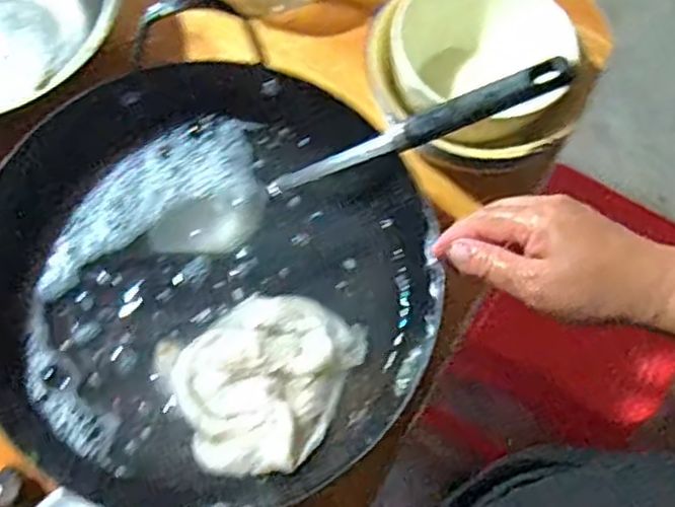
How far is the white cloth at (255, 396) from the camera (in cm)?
52.6
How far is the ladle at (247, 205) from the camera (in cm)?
53.0
